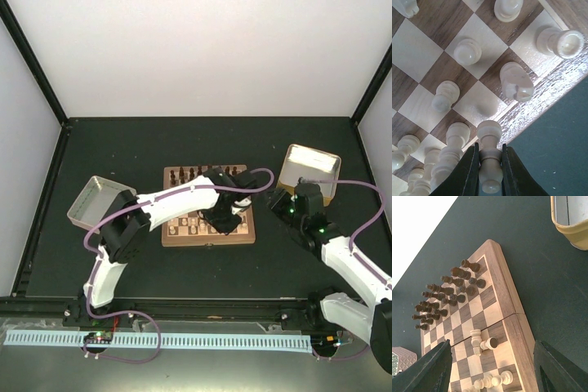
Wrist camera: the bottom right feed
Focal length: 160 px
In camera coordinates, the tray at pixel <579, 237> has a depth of sixteen centimetres.
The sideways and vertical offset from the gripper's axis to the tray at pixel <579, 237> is nine centimetres to the right and five centimetres up.
